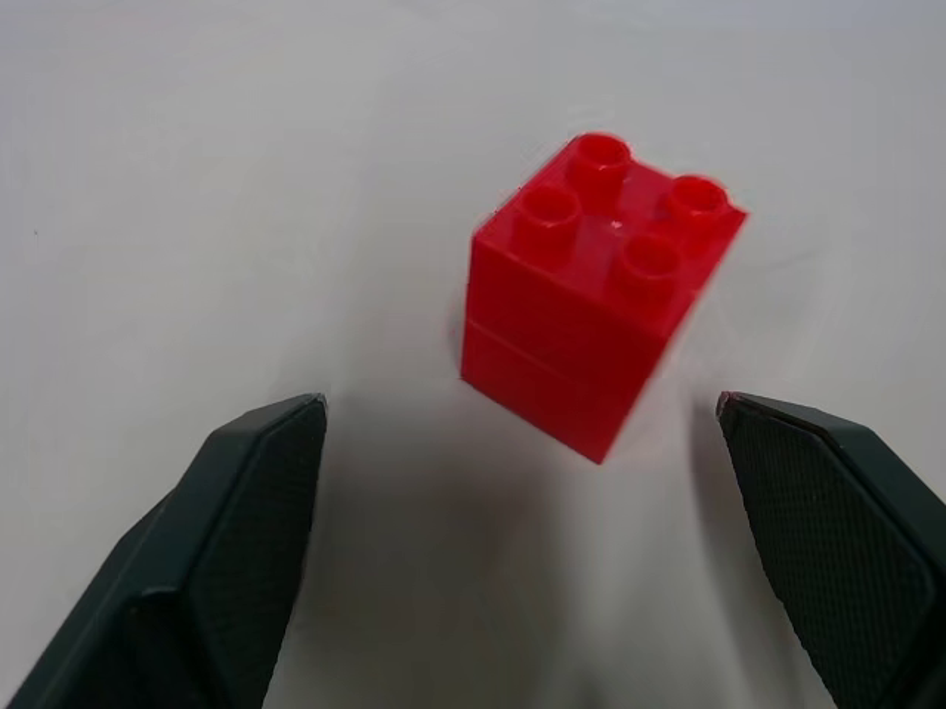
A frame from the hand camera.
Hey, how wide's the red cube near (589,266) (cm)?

3.0 cm

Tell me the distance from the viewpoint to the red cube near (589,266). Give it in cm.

7.9 cm

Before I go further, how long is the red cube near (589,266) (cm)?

4.6 cm

